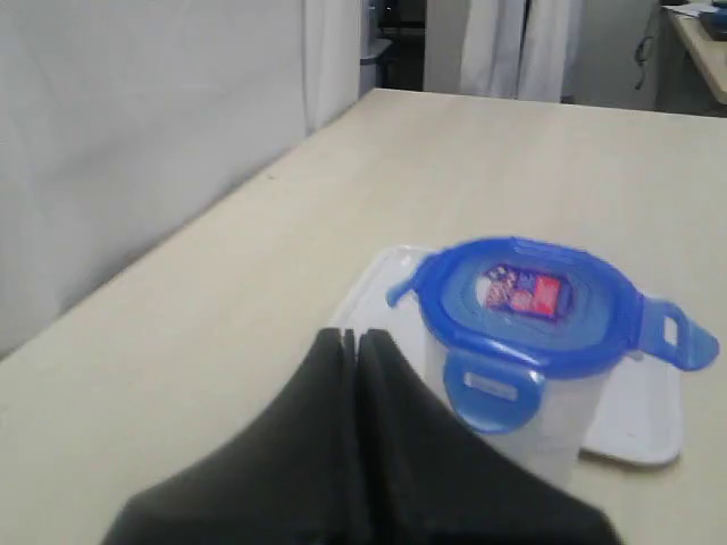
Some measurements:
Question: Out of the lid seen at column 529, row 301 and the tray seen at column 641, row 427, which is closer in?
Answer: Pretty sure it's the lid.

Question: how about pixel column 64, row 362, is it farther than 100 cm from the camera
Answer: No.

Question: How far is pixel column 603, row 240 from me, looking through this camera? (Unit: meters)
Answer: Its depth is about 0.570 m.

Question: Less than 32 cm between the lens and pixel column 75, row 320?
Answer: No.

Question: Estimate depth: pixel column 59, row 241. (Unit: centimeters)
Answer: The depth is 49.0 cm.

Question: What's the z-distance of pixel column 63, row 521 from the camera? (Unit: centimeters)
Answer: About 32.7 cm from the camera.

